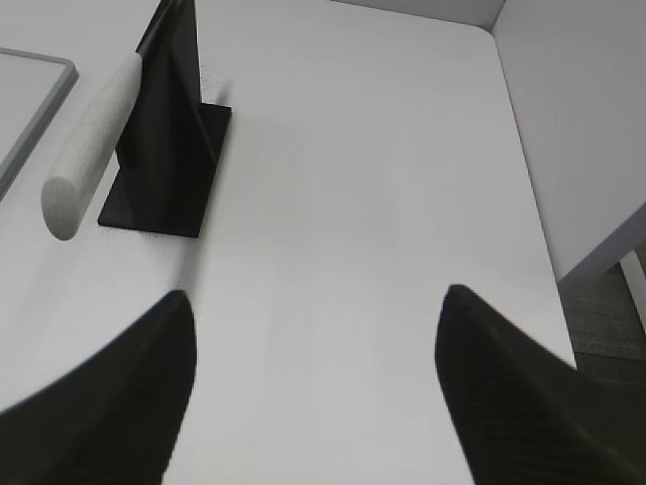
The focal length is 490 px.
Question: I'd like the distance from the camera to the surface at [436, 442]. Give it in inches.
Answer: 13.2 in

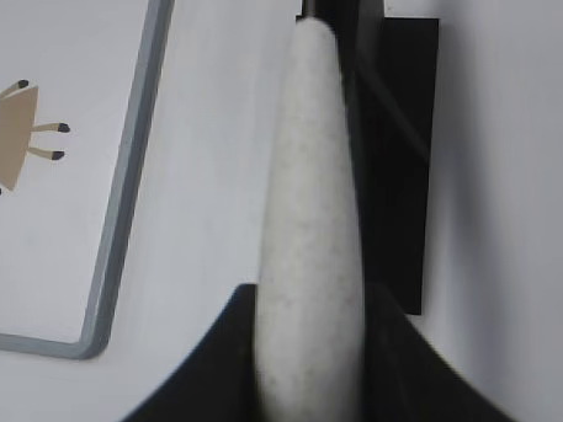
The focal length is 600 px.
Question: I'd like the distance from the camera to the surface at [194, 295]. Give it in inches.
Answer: 12.6 in

